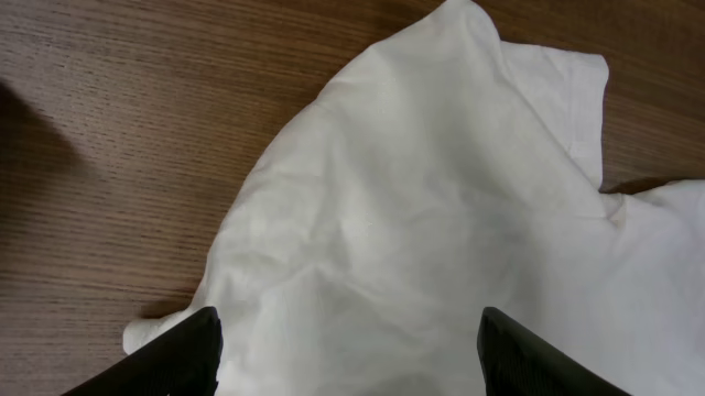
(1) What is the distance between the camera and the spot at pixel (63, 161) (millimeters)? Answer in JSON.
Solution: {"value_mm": 152}
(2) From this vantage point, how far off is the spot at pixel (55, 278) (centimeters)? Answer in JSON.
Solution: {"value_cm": 15.5}
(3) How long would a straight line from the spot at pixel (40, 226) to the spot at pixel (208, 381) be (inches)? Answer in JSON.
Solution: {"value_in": 4.8}
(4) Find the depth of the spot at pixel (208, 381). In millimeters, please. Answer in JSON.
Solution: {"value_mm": 87}
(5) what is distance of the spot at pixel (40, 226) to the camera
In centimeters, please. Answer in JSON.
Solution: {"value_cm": 15.2}
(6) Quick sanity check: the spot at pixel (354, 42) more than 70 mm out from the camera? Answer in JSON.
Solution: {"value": true}
